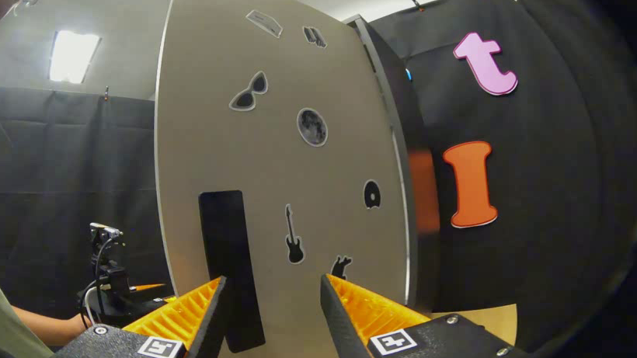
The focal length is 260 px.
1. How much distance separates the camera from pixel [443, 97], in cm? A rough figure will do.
around 32 cm
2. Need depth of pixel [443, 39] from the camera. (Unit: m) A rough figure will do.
around 0.30 m
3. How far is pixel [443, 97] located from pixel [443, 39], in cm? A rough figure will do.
around 11 cm
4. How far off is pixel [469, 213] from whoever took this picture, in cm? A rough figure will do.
around 31 cm
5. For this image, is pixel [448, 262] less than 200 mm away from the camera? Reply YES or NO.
NO
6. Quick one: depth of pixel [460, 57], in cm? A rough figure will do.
around 29 cm
